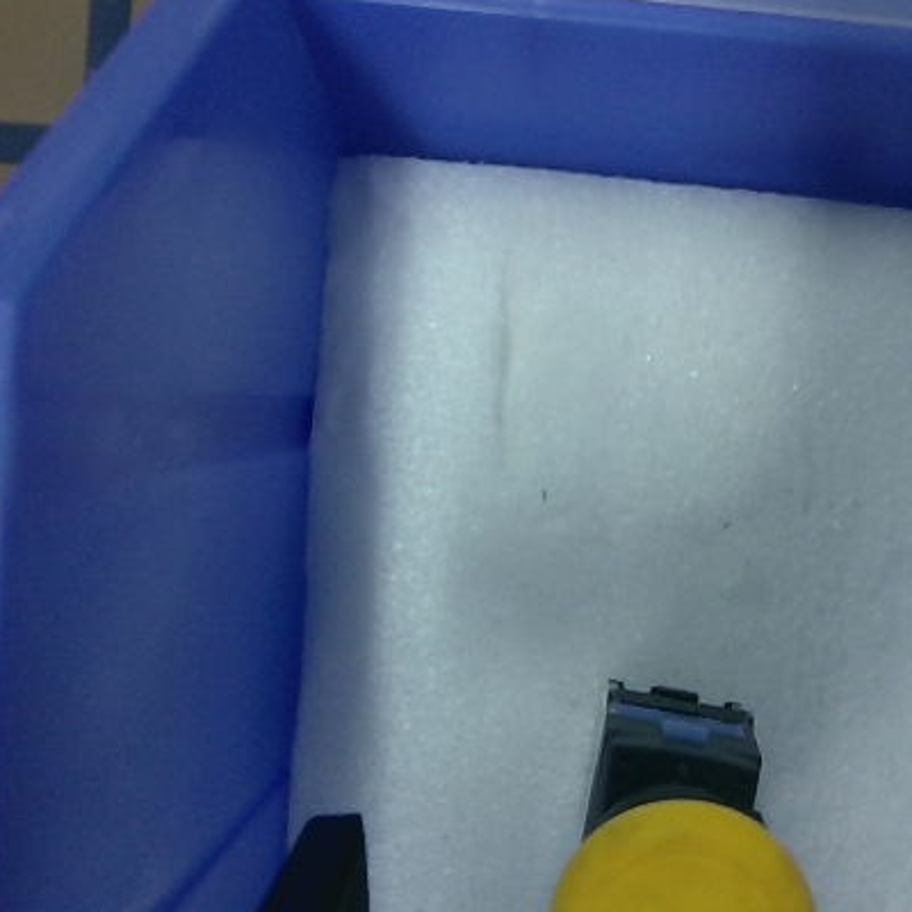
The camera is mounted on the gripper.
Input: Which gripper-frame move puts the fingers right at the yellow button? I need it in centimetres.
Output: Head 0.1 cm to the left, 0.3 cm down and 1.4 cm back.
